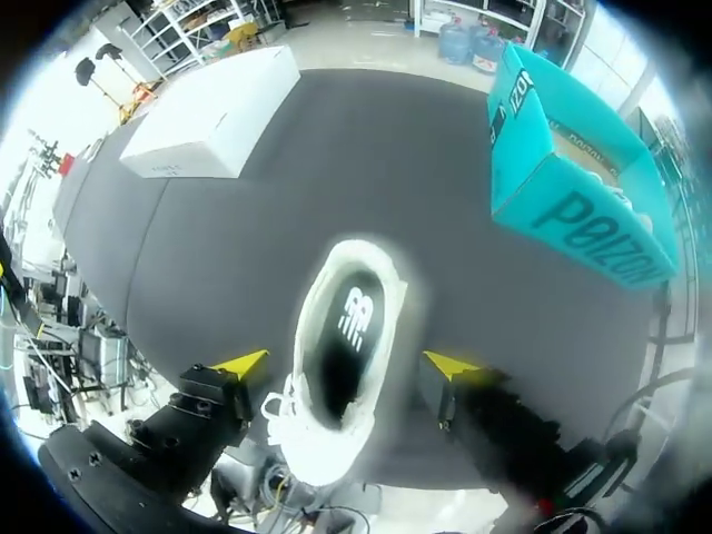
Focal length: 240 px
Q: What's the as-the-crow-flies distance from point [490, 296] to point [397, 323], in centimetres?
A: about 12 cm
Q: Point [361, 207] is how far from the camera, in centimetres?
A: about 30 cm
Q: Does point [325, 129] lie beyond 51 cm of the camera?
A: no
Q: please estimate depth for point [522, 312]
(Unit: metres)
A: about 0.24 m
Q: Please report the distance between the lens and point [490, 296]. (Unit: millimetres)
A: about 255 mm
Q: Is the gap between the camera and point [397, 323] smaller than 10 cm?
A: no
